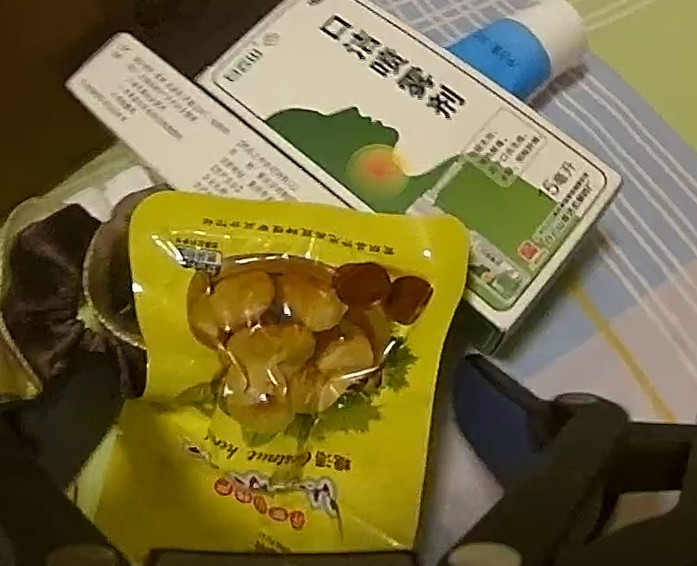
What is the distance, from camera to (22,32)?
18.0 cm

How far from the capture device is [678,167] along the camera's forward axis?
22.3 cm

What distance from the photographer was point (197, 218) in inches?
6.34

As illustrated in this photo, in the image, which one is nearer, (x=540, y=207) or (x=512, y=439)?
(x=512, y=439)

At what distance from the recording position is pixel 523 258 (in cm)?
17.1

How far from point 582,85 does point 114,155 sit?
17.8cm

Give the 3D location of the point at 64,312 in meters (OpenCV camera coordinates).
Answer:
(-0.070, 0.008, 0.160)

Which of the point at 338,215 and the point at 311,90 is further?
the point at 311,90

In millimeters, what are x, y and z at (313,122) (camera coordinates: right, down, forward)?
(-10, -44, 187)

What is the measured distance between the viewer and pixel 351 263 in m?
0.158

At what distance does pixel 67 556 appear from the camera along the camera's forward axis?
0.204 feet

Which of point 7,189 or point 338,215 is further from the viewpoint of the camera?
point 7,189

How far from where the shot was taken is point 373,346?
154 millimetres

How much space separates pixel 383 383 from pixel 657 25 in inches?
8.23

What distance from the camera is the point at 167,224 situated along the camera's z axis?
0.526 feet

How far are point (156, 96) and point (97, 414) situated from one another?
0.105 m

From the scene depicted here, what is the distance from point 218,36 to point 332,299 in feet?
0.456
